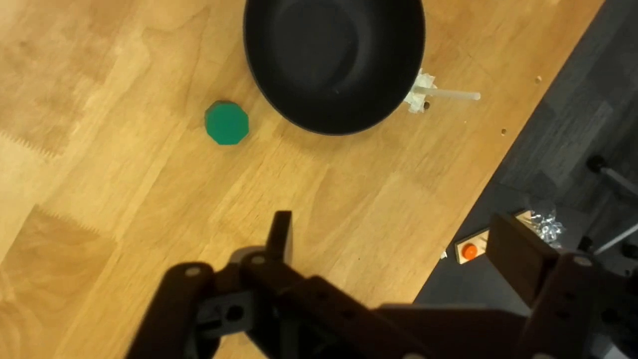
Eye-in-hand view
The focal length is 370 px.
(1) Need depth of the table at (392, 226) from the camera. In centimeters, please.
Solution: 47.2 centimeters
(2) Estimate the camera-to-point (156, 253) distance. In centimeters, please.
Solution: 38.0 centimeters
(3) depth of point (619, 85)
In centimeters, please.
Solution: 164.1 centimeters
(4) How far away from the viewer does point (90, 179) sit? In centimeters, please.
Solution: 34.3 centimeters
